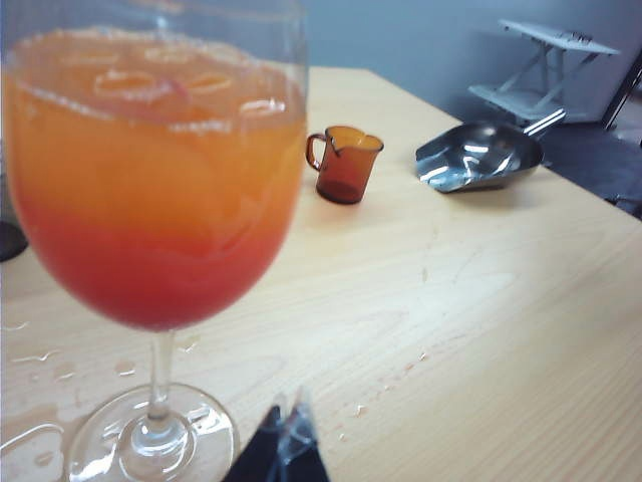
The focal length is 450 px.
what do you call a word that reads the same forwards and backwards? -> A palindrome
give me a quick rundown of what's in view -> A stemmed glass with a layered orange and red drink stands on a light wood table, with wet drops around its base. Farther back on the table are a small amber pitcher-like cup with a handle and a shiny metal scoop. A white folding stand or rack is visible in the background near a grey wall.
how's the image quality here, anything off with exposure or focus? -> The image is a bit soft and hazy, with bright glare on the tabletop.
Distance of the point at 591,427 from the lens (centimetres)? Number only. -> 28.8
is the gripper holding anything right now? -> No, nothing visible in its grip
